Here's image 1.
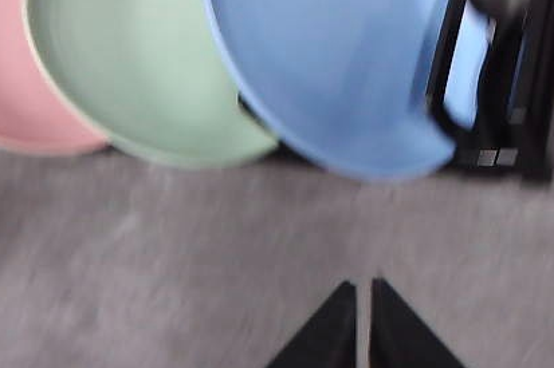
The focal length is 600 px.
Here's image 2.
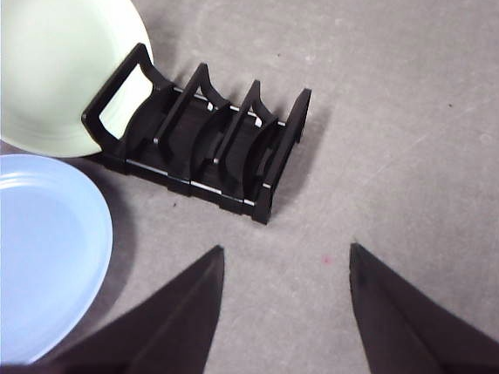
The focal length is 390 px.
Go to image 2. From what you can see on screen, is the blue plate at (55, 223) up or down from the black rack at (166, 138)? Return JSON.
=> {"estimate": "down"}
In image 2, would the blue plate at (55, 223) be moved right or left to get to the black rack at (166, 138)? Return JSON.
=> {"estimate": "right"}
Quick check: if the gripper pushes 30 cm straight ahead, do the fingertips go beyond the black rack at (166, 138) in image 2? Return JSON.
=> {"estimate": true}
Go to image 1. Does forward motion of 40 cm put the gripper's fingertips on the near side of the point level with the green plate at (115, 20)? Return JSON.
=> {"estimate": false}
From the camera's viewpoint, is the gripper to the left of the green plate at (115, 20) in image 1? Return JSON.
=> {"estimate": false}
